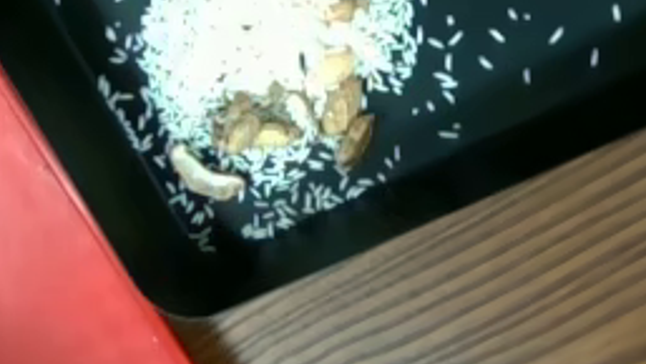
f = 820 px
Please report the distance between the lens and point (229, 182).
approximately 0.340 m
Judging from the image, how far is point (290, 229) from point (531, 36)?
approximately 0.126 m
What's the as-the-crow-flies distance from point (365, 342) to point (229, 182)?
approximately 0.093 m
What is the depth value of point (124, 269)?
approximately 0.330 m
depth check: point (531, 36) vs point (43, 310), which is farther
point (43, 310)
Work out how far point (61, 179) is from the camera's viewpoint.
approximately 0.327 m
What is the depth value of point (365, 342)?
approximately 0.362 m
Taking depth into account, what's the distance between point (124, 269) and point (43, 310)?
approximately 0.081 m
